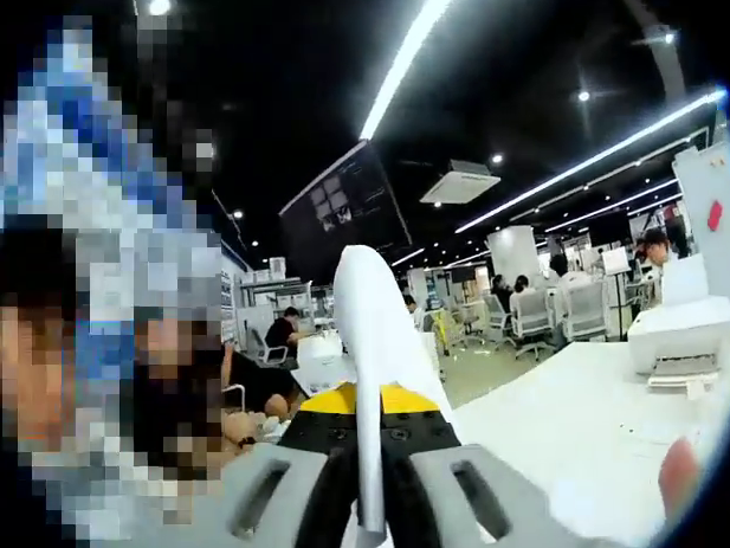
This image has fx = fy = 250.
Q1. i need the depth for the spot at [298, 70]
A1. Approximately 147 cm.

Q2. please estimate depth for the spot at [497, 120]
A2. Approximately 219 cm.

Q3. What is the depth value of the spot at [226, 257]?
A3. Approximately 387 cm.

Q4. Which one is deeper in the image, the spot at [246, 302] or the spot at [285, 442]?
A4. The spot at [246, 302].

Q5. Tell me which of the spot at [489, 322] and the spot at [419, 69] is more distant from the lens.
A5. The spot at [489, 322].

